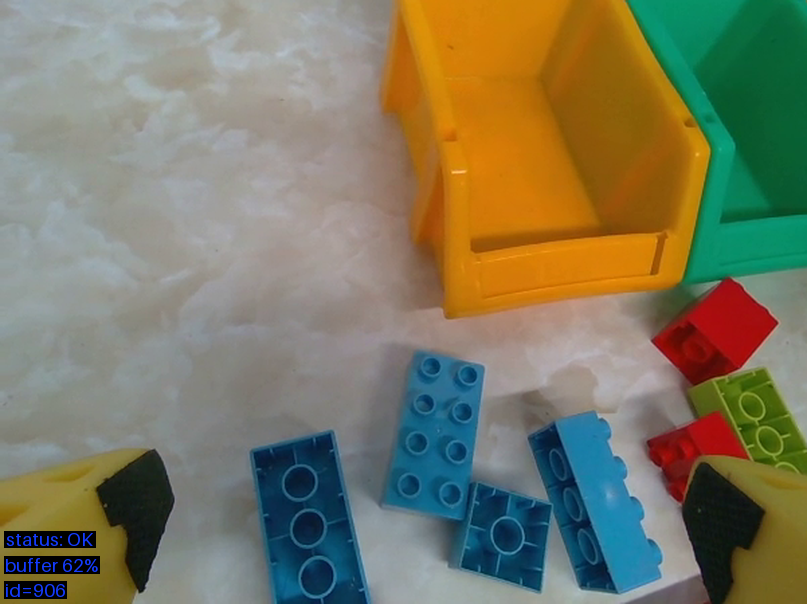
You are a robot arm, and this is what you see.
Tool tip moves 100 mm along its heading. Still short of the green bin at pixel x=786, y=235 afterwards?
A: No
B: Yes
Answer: B
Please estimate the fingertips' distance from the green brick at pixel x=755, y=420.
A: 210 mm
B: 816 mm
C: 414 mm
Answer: A
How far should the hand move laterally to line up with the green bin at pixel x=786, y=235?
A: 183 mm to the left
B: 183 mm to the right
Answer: B
